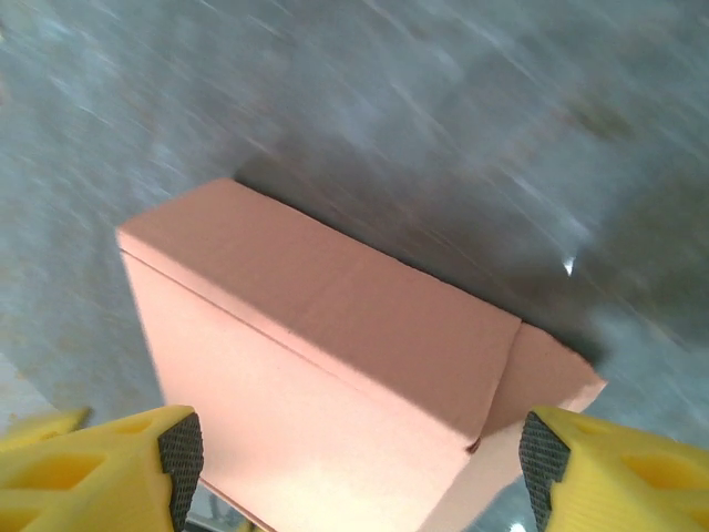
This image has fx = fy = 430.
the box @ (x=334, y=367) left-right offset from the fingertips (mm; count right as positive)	-6
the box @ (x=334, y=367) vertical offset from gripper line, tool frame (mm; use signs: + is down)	-10
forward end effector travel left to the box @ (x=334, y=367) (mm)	7
